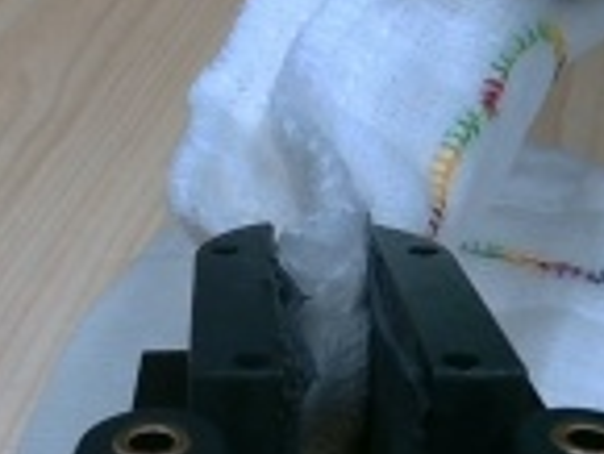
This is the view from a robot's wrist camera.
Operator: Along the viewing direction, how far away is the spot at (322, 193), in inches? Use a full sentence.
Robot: The range from the camera to the spot at (322, 193) is 4.2 in.
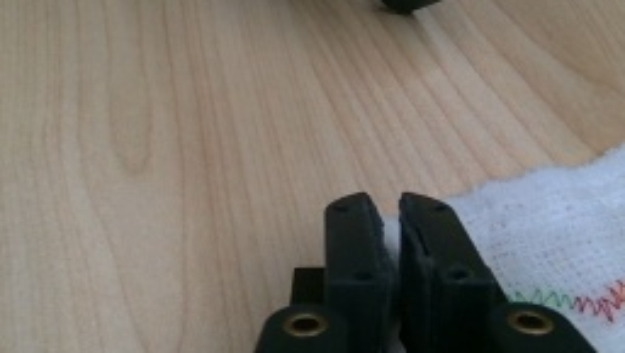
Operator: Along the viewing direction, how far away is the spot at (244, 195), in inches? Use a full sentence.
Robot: The range from the camera to the spot at (244, 195) is 4.7 in.
